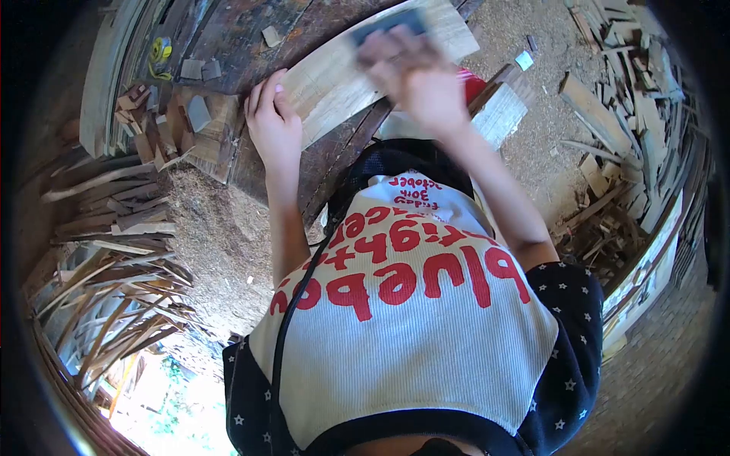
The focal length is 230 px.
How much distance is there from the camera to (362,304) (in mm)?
156

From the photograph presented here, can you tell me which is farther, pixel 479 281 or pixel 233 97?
pixel 233 97

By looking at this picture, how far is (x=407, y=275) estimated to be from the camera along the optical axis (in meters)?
0.16

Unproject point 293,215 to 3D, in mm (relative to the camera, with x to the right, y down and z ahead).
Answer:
(-96, -21, 289)

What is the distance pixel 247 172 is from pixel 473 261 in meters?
0.35

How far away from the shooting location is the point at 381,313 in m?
0.15

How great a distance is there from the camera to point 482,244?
0.16 meters

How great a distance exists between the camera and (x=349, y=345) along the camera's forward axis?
0.15 m

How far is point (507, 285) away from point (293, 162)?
25.5 centimetres

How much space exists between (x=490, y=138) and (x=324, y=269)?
637 mm

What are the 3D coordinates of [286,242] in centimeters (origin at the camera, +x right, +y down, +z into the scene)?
(-11.0, 1.5, 29.8)

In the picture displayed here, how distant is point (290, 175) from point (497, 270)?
0.790 feet

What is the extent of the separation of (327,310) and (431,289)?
74 millimetres

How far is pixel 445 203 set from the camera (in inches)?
11.81

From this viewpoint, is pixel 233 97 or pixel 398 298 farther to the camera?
pixel 233 97

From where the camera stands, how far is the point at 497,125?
55.7 cm

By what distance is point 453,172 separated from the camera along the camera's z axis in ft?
1.15

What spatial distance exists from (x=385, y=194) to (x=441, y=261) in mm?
163

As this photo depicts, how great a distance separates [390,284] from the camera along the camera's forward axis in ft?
0.52

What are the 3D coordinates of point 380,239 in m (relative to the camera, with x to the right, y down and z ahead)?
(0.009, 0.007, 0.194)
